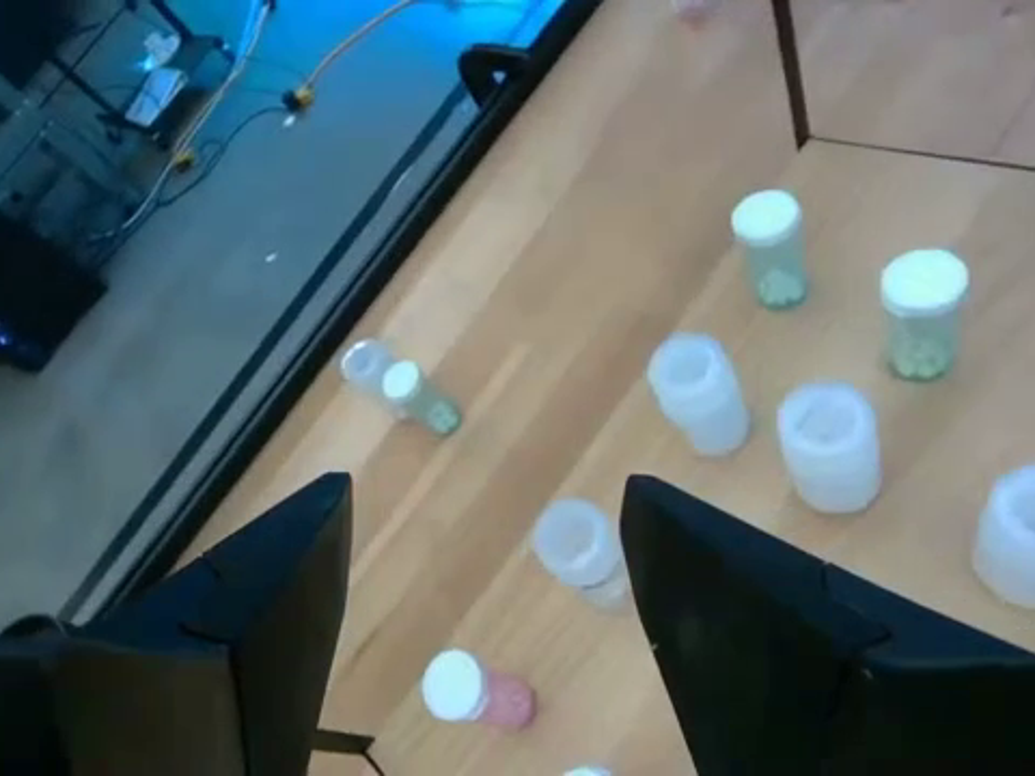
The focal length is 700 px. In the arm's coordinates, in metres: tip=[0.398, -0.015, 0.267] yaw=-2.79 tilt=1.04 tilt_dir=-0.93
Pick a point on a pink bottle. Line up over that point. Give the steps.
Pink bottle: pixel (473, 693)
Going straight down, the gripper lands at: (725, 757)
Gap right in the image ≈ -0.077 m
Gap up in the image ≈ 0.016 m
Image right, in the arm's axes = (cos(yaw), sin(yaw)) = (cos(-2.79), sin(-2.79)) = (-0.939, -0.344)
Image up, in the arm's axes = (-sin(yaw), cos(yaw)) = (0.344, -0.939)
Move = gap right × image right + gap up × image up = -0.077 × (-0.939, -0.344) + 0.016 × (0.344, -0.939) = (0.078, 0.011) m
Target = tip + move = (0.398, -0.015) + (0.078, 0.011) = (0.476, -0.004) m
Length of the move = √(0.078² + 0.011²) = 0.079 m
Already lined up (within 0.02 m)? 0.079 ≥ 0.02, so no
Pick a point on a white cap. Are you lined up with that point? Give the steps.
White cap: pixel (923, 281)
Going straight down, the gripper lands at: (725, 757)
Gap right in the image ≈ 0.119 m
Gap up in the image ≈ 0.136 m
Image right, in the arm's axes = (cos(yaw), sin(yaw)) = (cos(-2.79), sin(-2.79)) = (-0.939, -0.344)
Image up, in the arm's axes = (-sin(yaw), cos(yaw)) = (0.344, -0.939)
Move = gap right × image right + gap up × image up = 0.119 × (-0.939, -0.344) + 0.136 × (0.344, -0.939) = (-0.065, -0.169) m
Target = tip + move = (0.398, -0.015) + (-0.065, -0.169) = (0.333, -0.184) m
Length of the move = √((-0.065)² + (-0.169)²) = 0.181 m
Lined up (within 0.02 m)? 0.181 ≥ 0.02, so no
